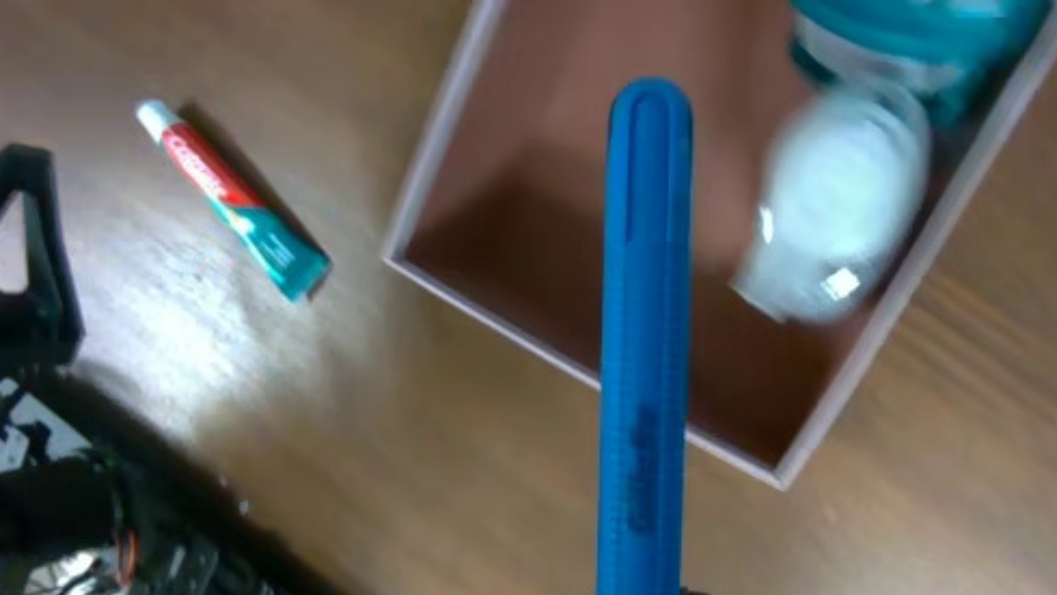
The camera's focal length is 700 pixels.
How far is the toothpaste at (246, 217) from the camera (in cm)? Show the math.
True span ≈ 15.5 cm
Edge pixels: (139, 109), (315, 286)
Span in pixels = √((315 - 139)² + (286 - 109)²) = 250 px
Distance = focal length · true span / span in pixels = 700 · 15.5 / 250 = 43.4 cm
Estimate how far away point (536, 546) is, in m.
0.402
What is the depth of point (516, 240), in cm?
37.7
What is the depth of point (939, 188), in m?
0.257
